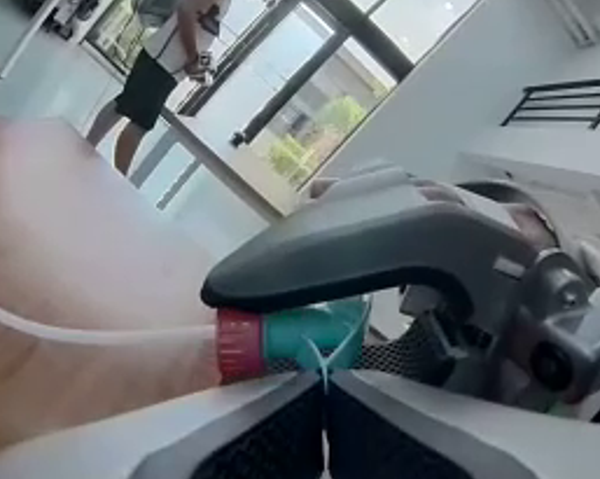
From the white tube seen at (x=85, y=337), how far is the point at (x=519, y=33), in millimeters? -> It's about 5090 millimeters.
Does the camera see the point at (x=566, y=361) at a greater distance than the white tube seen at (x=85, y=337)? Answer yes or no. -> No
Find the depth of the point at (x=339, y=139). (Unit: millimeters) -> I'd say 4166 millimeters.
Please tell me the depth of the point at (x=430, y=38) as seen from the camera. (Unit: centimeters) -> The point at (x=430, y=38) sits about 374.8 centimeters away.
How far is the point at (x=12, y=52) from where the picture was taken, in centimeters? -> I'd say 170.4 centimeters.
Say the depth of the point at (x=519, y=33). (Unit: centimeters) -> 350.3 centimeters from the camera.
